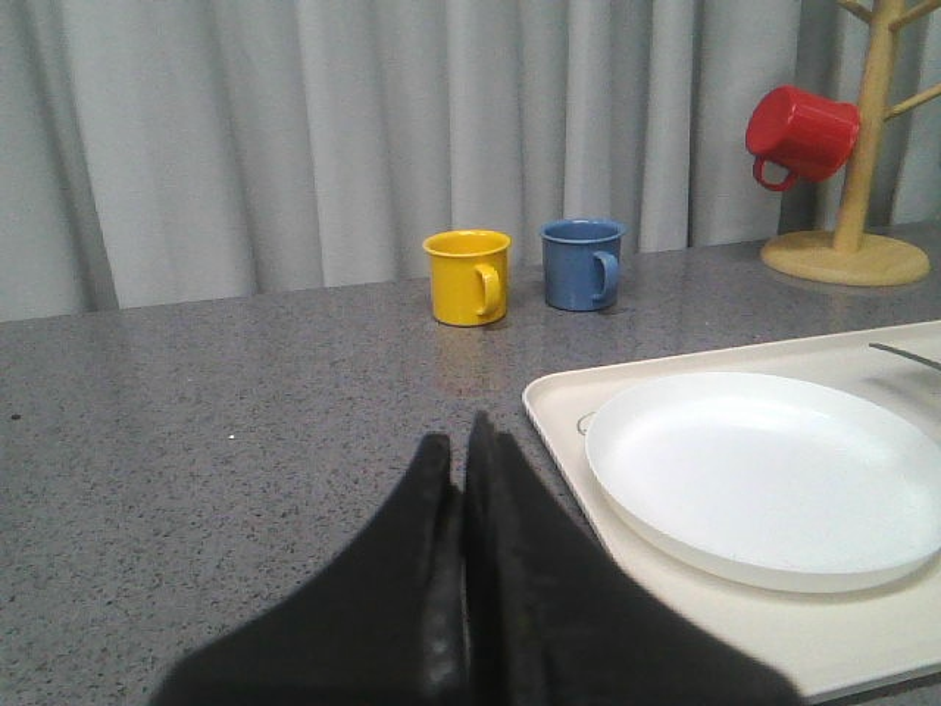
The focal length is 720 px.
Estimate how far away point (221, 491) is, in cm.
41.8
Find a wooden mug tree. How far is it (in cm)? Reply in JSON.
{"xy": [856, 177], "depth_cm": 71.2}
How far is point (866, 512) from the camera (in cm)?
36.8
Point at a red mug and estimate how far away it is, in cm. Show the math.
Pixel: (800, 137)
Edge pixels: (747, 127), (848, 158)
Size in pixels = √((848 - 747)² + (158 - 127)²) = 106 px
True size ≈ 10.0 cm
Depth = focal length · true size / size in pixels = 720 · 10.0 / 106 = 67.9 cm
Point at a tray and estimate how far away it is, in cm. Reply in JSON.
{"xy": [566, 427], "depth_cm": 46.4}
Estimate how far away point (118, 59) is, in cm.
63.4
